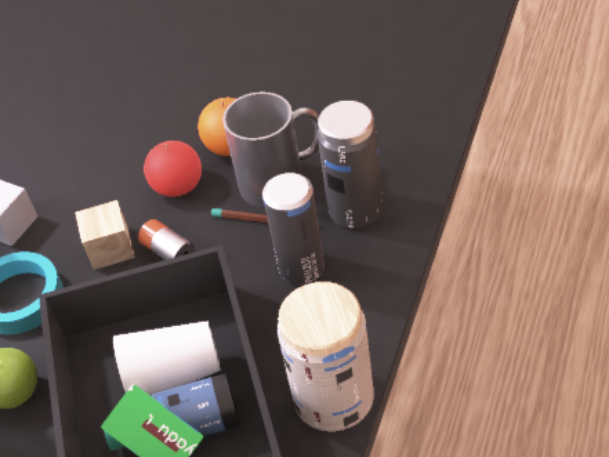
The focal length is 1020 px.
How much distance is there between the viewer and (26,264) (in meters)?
1.204

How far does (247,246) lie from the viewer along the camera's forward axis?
1205 millimetres

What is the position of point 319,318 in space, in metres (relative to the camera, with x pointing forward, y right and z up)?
(0.939, 0.014, -0.083)

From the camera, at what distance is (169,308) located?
3.786 ft

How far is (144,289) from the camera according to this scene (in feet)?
3.677

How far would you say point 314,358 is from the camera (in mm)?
931

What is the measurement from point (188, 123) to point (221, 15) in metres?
0.226

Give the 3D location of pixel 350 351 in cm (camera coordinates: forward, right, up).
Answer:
(93.5, 4.2, -11.3)

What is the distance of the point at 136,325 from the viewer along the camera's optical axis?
1144mm

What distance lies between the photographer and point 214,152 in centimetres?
129.0

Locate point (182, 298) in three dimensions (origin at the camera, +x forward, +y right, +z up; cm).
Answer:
(114.9, -13.6, -7.9)

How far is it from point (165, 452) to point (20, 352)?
0.661ft

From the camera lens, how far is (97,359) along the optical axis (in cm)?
111.9

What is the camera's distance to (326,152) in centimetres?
111.7
